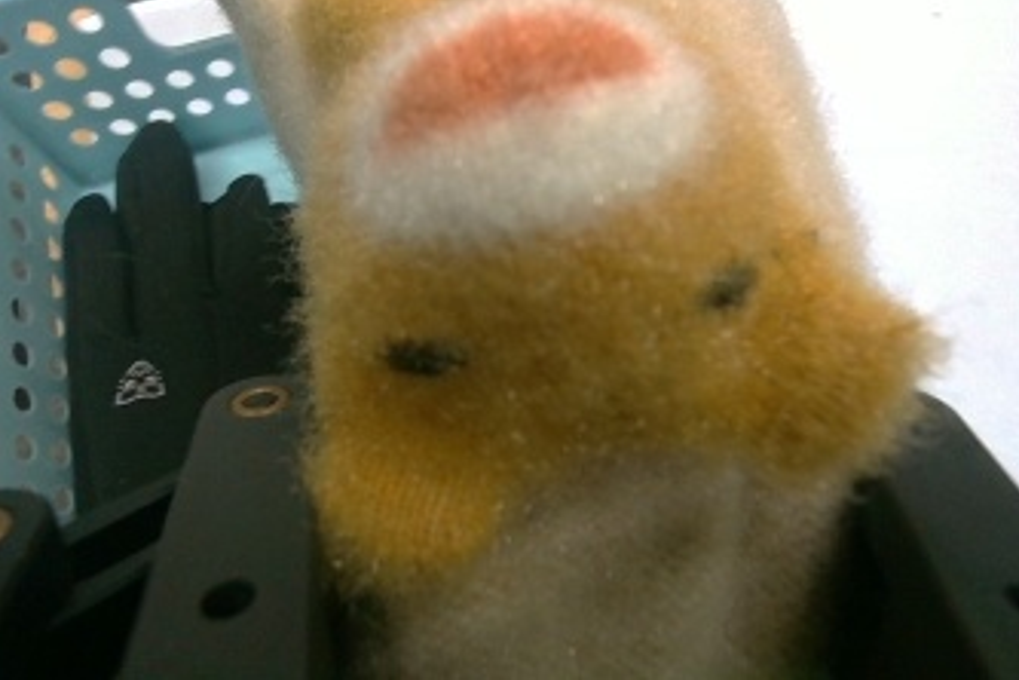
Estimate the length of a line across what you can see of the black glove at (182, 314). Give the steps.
True size ≈ 7.2 cm
Opposite edges: (70, 318), (290, 311)
Size in the image = √((290 − 70)² + (318 − 311)²) = 220 px
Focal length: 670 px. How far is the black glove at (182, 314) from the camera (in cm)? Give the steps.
Distance = focal length × true size / size in the image = 670 × 7.2 / 220 = 21.9 cm
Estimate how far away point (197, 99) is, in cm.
24.7
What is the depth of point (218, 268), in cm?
21.7
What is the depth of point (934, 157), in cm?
26.3
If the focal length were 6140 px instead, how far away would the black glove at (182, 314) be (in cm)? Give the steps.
Distance = focal length × true size / size in the image = 6140 × 7.2 / 220 = 200.9 cm
